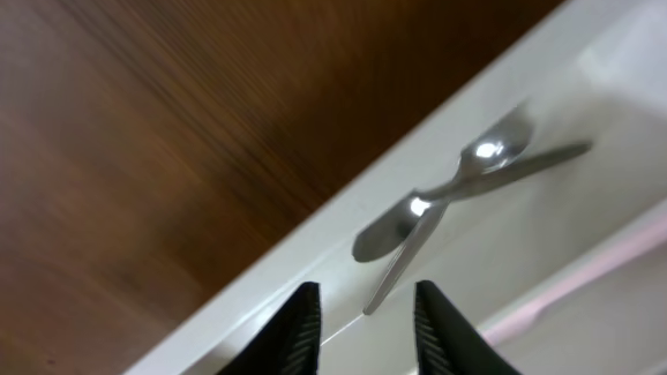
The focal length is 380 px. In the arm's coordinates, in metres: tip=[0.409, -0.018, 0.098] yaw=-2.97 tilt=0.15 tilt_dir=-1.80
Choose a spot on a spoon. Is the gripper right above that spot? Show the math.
Spoon: at (496, 149)
Where the gripper would land: (359, 210)
Error right in the image ≈ 0.071 m
Error up in the image ≈ 0.013 m
Image right, in the arm's axes = (cos(yaw), sin(yaw)) = (cos(-2.97), sin(-2.97)) = (-0.985, -0.171)
Image up, in the arm's axes = (-sin(yaw), cos(yaw)) = (0.171, -0.985)
Move = error right × image right + error up × image up = 0.071 × (-0.985, -0.171) + 0.013 × (0.171, -0.985) = (-0.068, -0.025) m
New position = tip + move = (0.409, -0.018) + (-0.068, -0.025) = (0.341, -0.043) m
Length of the move = √((-0.068)² + (-0.025)²) = 0.072 m
Lined up (within 0.02 m)? 0.072 ≥ 0.02, so no
